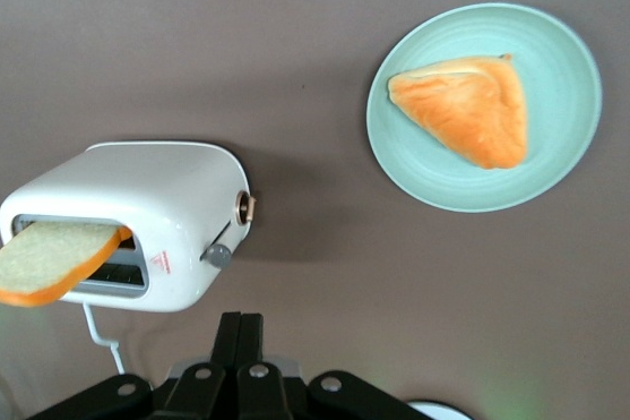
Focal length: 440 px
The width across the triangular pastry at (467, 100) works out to 9.4cm.
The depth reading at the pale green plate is 38.2cm.
